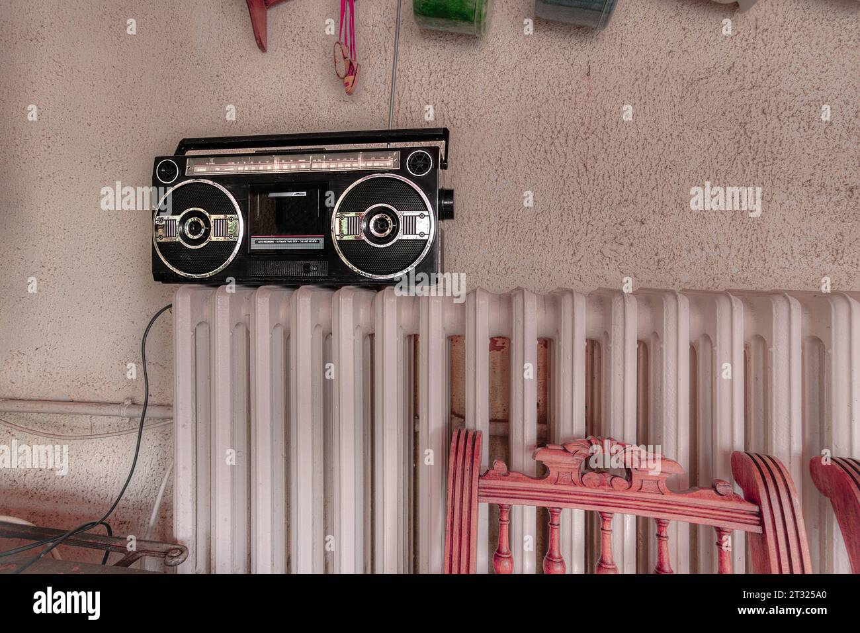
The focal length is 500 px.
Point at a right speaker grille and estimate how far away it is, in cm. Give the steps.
Location: (399, 247)
Endpoints: (381, 277), (387, 174)
Apparent size = sqrt((387 - 381)**2 + (277 - 174)**2) = 103 px
Physical size ~ 14.1 cm
Depth = focal length * physical size / apparent size = 500 * 14.1 / 103 = 68.4 cm
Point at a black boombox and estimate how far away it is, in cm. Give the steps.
Location: (301, 208)
Endpoints: (155, 219), (452, 198)
Apparent size = sqrt((452 - 155)**2 + (219 - 198)**2) = 298 px
Physical size ~ 41.8 cm
Depth = focal length * physical size / apparent size = 500 * 41.8 / 298 = 70.1 cm
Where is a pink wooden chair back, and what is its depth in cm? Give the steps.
Location: (622, 496)
Endpoints: (450, 493), (800, 514)
Apparent size = sqrt((800 - 450)**2 + (514 - 493)**2) = 351 px
Physical size ~ 40.9 cm
Depth = focal length * physical size / apparent size = 500 * 40.9 / 351 = 58.3 cm
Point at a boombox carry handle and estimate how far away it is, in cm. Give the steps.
Location: (319, 140)
Endpoints: (177, 146), (448, 135)
Apparent size = sqrt((448 - 177)**2 + (146 - 135)**2) = 271 px
Physical size ~ 39.3 cm
Depth = focal length * physical size / apparent size = 500 * 39.3 / 271 = 72.5 cm
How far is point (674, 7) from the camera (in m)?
0.791
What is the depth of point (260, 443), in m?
0.706
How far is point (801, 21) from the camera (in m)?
0.774
